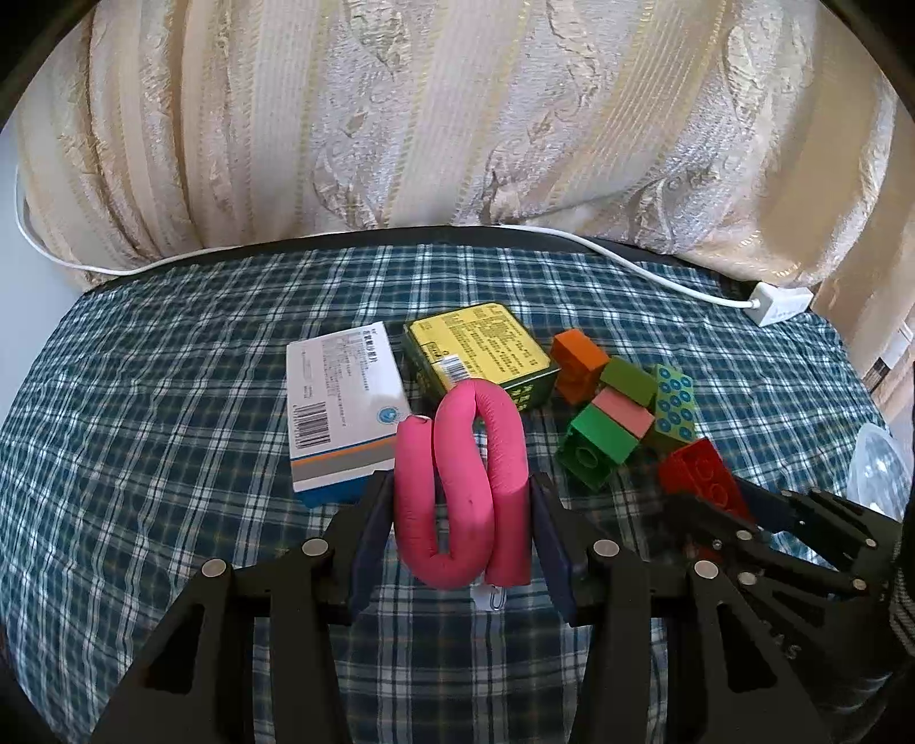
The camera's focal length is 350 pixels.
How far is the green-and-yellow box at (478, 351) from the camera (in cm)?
18.8
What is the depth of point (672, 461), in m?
0.15
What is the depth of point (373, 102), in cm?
23.1
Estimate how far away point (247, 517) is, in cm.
14.7
